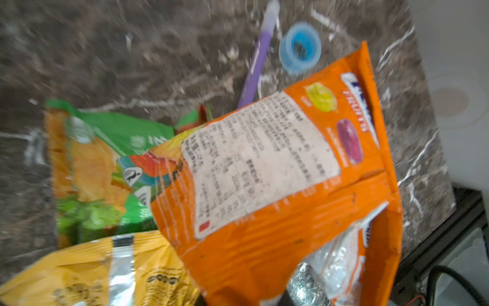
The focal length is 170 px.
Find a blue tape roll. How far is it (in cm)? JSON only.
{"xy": [299, 49], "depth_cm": 21.4}
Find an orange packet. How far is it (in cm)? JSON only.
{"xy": [286, 172], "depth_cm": 6.2}
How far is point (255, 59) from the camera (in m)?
0.204
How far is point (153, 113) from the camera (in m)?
0.185
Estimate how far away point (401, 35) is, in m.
0.271
